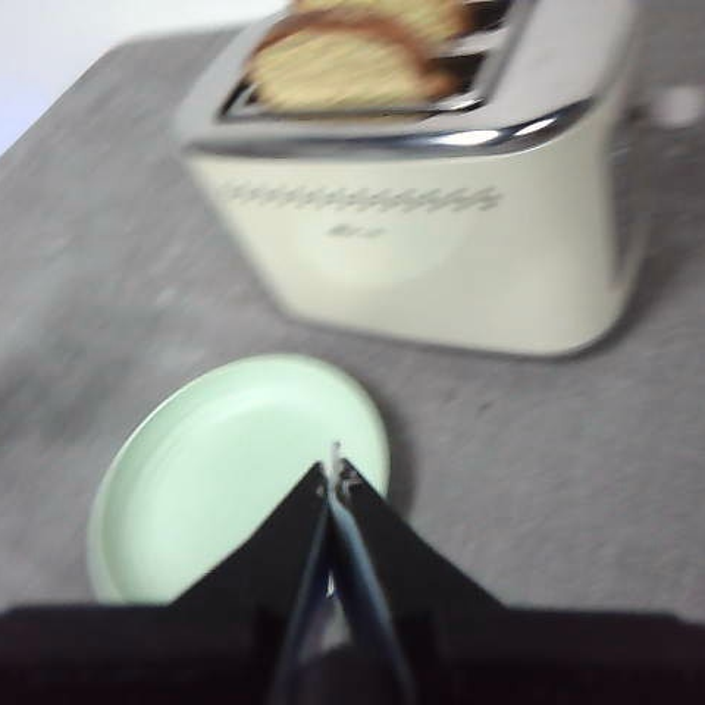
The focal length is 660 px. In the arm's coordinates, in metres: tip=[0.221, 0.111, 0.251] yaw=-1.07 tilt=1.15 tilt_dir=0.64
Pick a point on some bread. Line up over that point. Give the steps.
Bread: at (329, 59)
Where the gripper would land: below the picture
Gap right in the picture ≈ -0.009 m
Gap up in the picture ≈ 0.258 m
Picture right, in the arm's axes = (cos(yaw), sin(yaw)) = (cos(-1.07), sin(-1.07)) = (0.480, -0.877)
Picture up, in the arm's axes = (-sin(yaw), cos(yaw)) = (0.877, 0.480)
Move = gap right × picture right + gap up × picture up = -0.009 × (0.480, -0.877) + 0.258 × (0.877, 0.480) = (0.222, 0.132) m
New position = tip + move = (0.221, 0.111) + (0.222, 0.132) = (0.443, 0.243) m
Length of the move = √(0.222² + 0.132²) = 0.258 m
Already lined up (within 0.02 m)? 0.258 ≥ 0.02, so no
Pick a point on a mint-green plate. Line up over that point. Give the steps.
Mint-green plate: at (212, 461)
Where the gripper would land: below the picture
Gap right in the picture ≈ -0.158 m
Gap up in the picture ≈ 0.186 m
Picture right, in the arm's axes = (cos(yaw), sin(yaw)) = (cos(-1.07), sin(-1.07)) = (0.480, -0.877)
Picture up, in the arm's axes = (-sin(yaw), cos(yaw)) = (0.877, 0.480)
Move = gap right × picture right + gap up × picture up = -0.158 × (0.480, -0.877) + 0.186 × (0.877, 0.480) = (0.087, 0.228) m
New position = tip + move = (0.221, 0.111) + (0.087, 0.228) = (0.308, 0.339) m
Length of the move = √(0.087² + 0.228²) = 0.244 m
Already lined up (within 0.02 m)? 0.244 ≥ 0.02, so no
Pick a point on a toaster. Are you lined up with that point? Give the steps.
Toaster: at (473, 219)
Where the gripper would land: below the picture
Gap right in the picture ≈ 0.043 m
Gap up in the picture ≈ 0.202 m
Picture right, in the arm's axes = (cos(yaw), sin(yaw)) = (cos(-1.07), sin(-1.07)) = (0.480, -0.877)
Picture up, in the arm's axes = (-sin(yaw), cos(yaw)) = (0.877, 0.480)
Move = gap right × picture right + gap up × picture up = 0.043 × (0.480, -0.877) + 0.202 × (0.877, 0.480) = (0.198, 0.059) m
New position = tip + move = (0.221, 0.111) + (0.198, 0.059) = (0.419, 0.170) m
Length of the move = √(0.198² + 0.059²) = 0.207 m
Lined up (within 0.02 m)? 0.207 ≥ 0.02, so no
